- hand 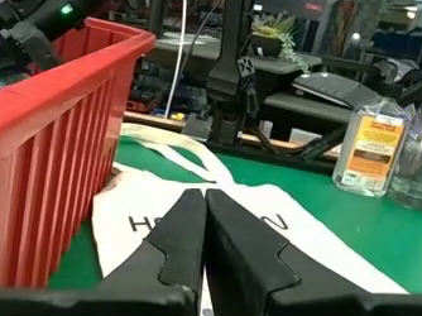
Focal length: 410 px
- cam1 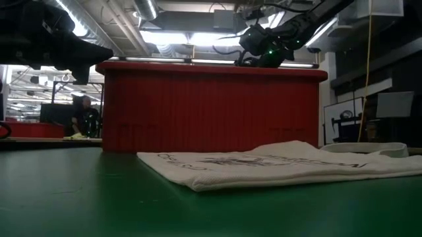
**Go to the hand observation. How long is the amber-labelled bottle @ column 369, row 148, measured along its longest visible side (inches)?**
6.1 inches

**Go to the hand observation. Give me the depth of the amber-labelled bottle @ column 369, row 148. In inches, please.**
25.7 inches

